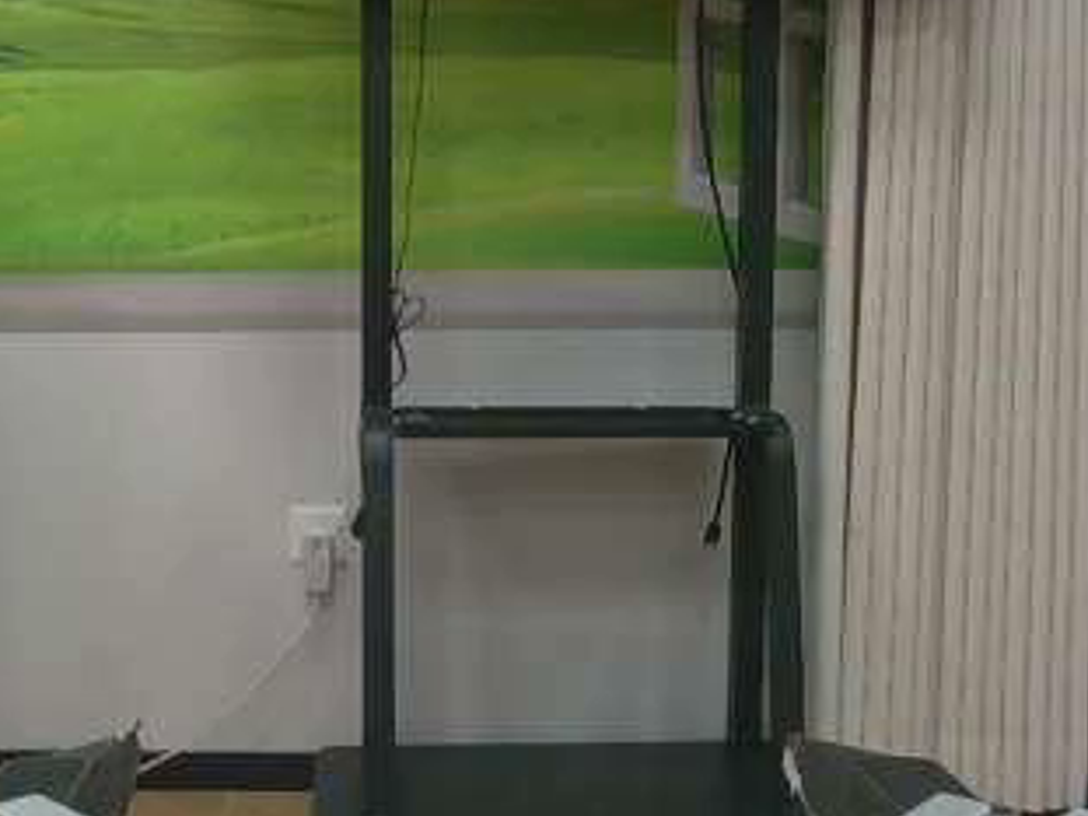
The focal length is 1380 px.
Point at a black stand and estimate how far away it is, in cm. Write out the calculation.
Pixel: (397, 807)
Edges: (362, 423), (785, 423)
Size in pixels = 785 - 362 = 423 px
Physical size ~ 54.2 cm
Depth = focal length * physical size / size in pixels = 1380 * 54.2 / 423 = 176.8 cm
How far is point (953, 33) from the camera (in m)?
1.791
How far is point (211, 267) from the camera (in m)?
1.982
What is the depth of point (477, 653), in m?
2.050
